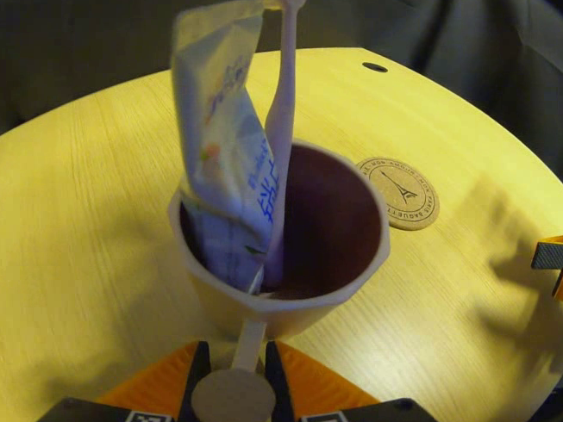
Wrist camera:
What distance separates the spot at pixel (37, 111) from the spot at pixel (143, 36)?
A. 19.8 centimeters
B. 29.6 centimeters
A.
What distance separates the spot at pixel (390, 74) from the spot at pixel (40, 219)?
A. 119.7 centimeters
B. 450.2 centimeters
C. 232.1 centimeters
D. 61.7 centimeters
D.
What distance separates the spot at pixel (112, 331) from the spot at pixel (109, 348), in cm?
1.3 centimeters
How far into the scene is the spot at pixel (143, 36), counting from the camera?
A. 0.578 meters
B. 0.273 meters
B.
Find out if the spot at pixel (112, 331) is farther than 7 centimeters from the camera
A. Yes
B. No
A.
